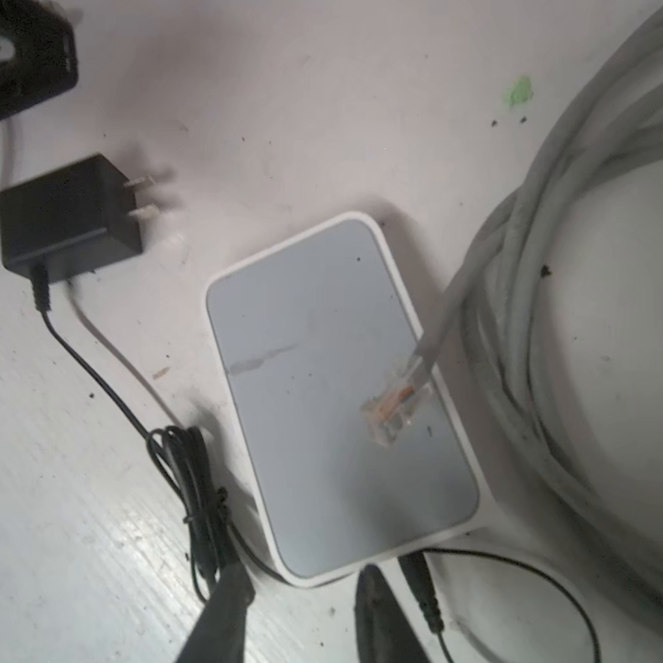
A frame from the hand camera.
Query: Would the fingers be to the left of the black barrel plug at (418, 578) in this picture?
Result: yes
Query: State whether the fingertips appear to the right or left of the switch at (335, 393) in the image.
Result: left
